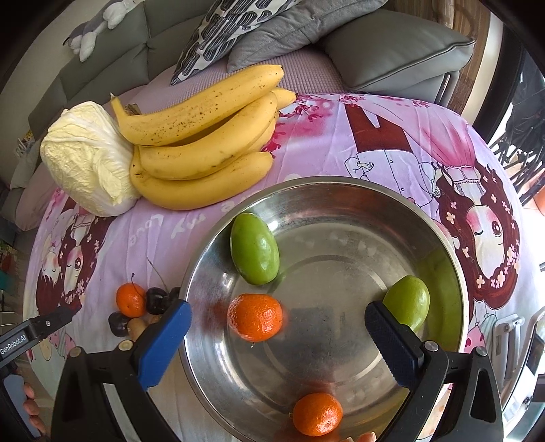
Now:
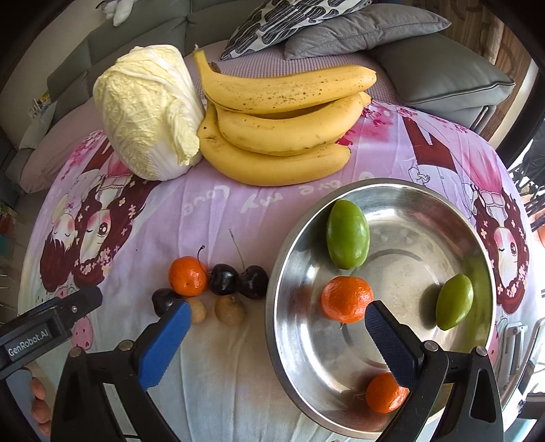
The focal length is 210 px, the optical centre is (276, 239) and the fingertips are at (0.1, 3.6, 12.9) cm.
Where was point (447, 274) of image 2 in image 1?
[398, 275]
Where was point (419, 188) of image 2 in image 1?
[346, 181]
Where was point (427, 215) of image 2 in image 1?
[362, 210]
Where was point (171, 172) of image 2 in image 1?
[117, 209]
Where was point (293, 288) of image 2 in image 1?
[208, 307]
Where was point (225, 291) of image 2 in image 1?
[157, 311]
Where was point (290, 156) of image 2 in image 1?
[205, 177]
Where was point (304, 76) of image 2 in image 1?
[200, 95]
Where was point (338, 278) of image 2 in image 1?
[241, 296]
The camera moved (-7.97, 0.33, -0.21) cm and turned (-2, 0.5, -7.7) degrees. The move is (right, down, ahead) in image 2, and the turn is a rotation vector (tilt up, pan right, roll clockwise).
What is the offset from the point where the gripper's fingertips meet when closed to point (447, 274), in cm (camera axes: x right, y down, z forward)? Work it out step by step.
In image 1: (398, 275)
Lens distortion: too large to triangulate
Depth by eye ≈ 16.5 cm
Right of the camera ≈ 18.1 cm
Down from the camera ≈ 3.8 cm
Offset = (right, down, depth) − fingertips = (18.1, 3.8, 16.5) − (0.1, 3.6, 12.9) = (18.0, 0.2, 3.6) cm
Between the fingers? no
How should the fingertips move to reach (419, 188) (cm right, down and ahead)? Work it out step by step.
In image 1: (346, 181)
Lens distortion: too large to triangulate
Depth by eye ≈ 16.9 cm
Right of the camera ≈ 14.3 cm
Down from the camera ≈ -5.1 cm
Offset = (right, down, depth) − fingertips = (14.3, -5.1, 16.9) − (0.1, 3.6, 12.9) = (14.2, -8.7, 4.0) cm
Between the fingers? no
